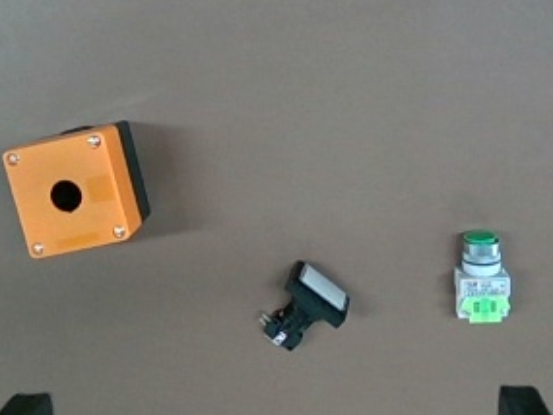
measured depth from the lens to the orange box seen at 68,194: 529 millimeters.
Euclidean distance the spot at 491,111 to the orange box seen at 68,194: 308 millimeters.
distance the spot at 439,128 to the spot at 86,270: 291 millimeters.
